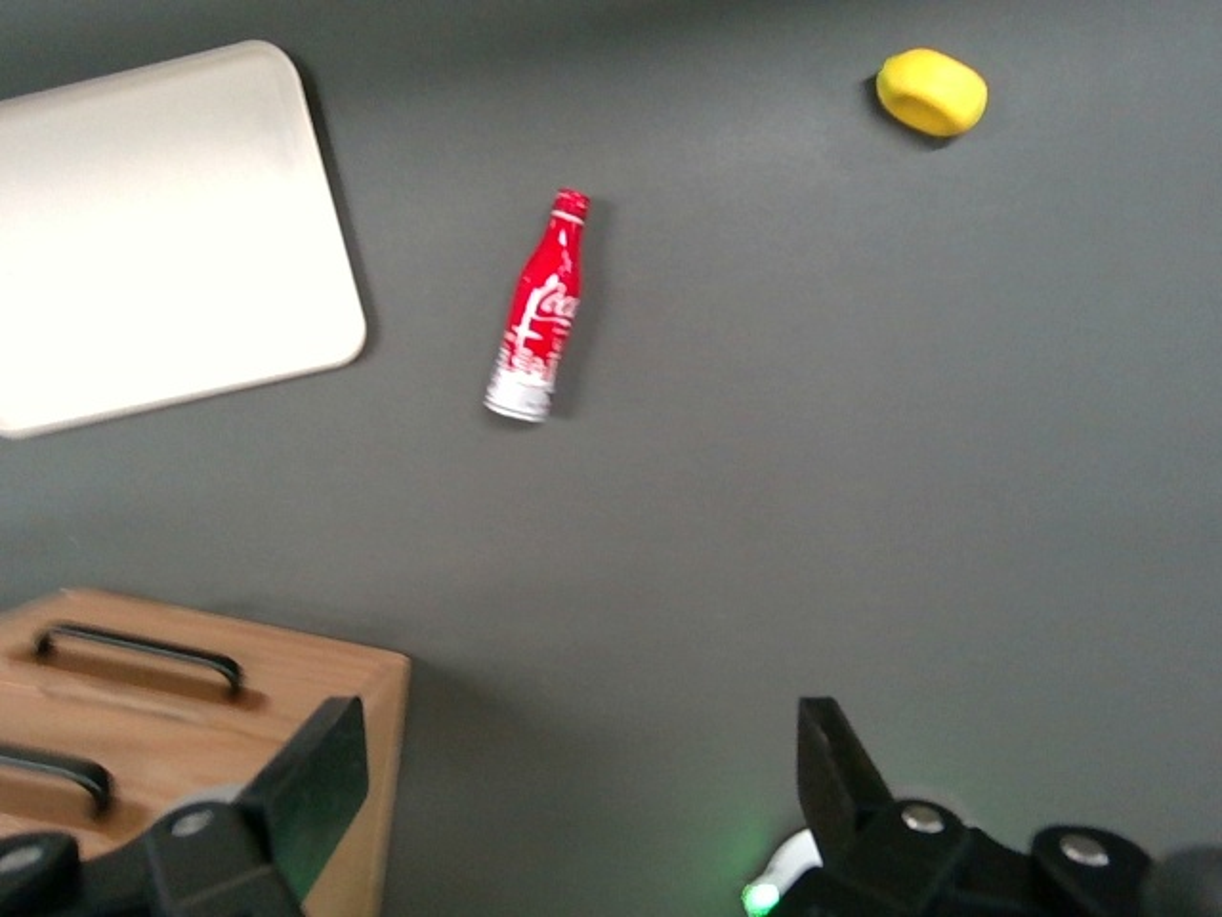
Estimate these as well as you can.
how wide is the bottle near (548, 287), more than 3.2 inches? Nope
